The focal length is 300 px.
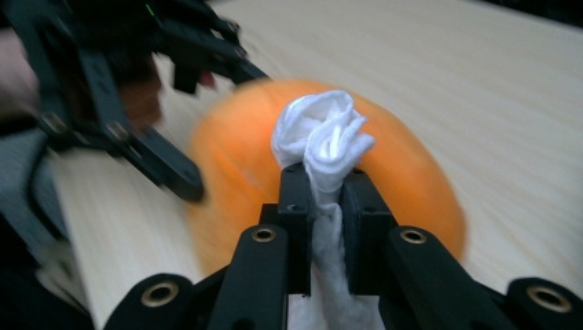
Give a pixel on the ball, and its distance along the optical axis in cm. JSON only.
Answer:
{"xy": [413, 179], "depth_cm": 11.2}

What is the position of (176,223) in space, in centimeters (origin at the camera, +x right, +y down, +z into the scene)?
(-8.8, 4.5, 23.0)

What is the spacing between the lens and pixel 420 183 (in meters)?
0.113

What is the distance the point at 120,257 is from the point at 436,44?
416 millimetres

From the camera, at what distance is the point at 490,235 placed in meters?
0.207

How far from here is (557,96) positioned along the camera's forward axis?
301mm

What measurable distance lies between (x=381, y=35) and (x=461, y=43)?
101mm

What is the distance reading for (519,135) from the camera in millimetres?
269

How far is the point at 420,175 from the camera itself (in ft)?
0.375

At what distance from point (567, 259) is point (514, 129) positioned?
0.126 metres

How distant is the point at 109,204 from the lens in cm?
24.6

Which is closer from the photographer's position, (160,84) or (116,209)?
(160,84)

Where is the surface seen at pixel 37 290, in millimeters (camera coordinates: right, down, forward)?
(-245, 122, 287)

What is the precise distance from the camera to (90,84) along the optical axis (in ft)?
0.435

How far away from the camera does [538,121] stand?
0.916ft

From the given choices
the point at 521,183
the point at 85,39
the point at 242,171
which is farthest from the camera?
the point at 521,183

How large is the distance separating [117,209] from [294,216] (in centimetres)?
22.2

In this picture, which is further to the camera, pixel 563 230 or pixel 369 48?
pixel 369 48

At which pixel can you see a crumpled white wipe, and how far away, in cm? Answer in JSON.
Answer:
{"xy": [323, 135], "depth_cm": 9.6}
